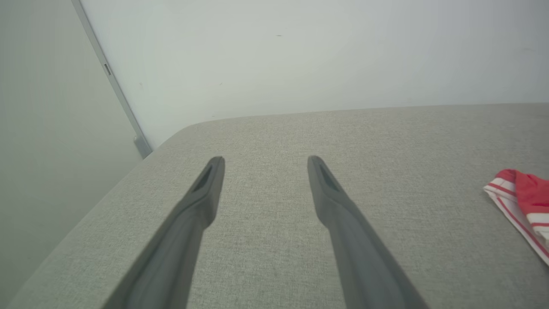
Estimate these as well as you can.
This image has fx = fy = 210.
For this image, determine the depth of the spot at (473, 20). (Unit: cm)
50.0 centimeters.
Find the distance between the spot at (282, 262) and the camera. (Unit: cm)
20.1 centimeters.
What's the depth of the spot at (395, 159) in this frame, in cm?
29.1 centimeters.
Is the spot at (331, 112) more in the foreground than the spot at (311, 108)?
Yes.
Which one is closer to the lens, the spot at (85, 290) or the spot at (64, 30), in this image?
The spot at (85, 290).
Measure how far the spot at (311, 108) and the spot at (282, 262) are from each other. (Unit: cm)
56.7 centimeters.
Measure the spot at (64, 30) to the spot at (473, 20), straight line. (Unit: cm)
112.6 centimeters.
